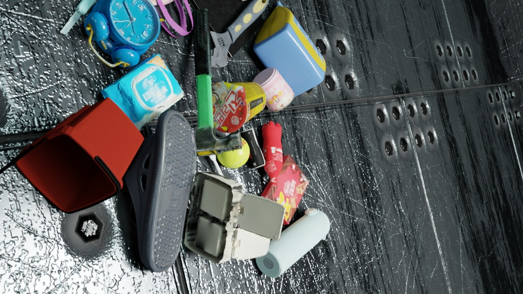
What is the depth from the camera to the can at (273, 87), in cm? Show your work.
Edges: (260, 71), (286, 107)
Real size parallel to the image plane ≈ 9.6 cm
Size in pixels = √((286 − 260)² + (107 − 71)²) = 44 px
Focal length ≈ 520 px
Depth = focal length × real size ÷ size in pixels = 520 × 9.6 ÷ 44 = 113.5 cm
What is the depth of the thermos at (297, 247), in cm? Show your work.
Edges: (261, 271), (326, 215)
Real size parallel to the image plane ≈ 18.3 cm
Size in pixels = √((326 − 261)² + (271 − 215)²) = 86 px
Depth = focal length × real size ÷ size in pixels = 520 × 18.3 ÷ 86 = 110.7 cm
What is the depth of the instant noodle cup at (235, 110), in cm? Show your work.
Edges: (212, 106), (265, 106)
Real size parallel to the image plane ≈ 10.6 cm
Size in pixels = 265 − 212 = 53 px
Depth = focal length × real size ÷ size in pixels = 520 × 10.6 ÷ 53 = 104.0 cm
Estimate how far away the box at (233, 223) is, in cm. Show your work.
Edges: (186, 218), (283, 217)
Real size parallel to the image plane ≈ 16.7 cm
Size in pixels = √((283 − 186)² + (218 − 217)²) = 97 px
Depth = focal length × real size ÷ size in pixels = 520 × 16.7 ÷ 97 = 89.5 cm
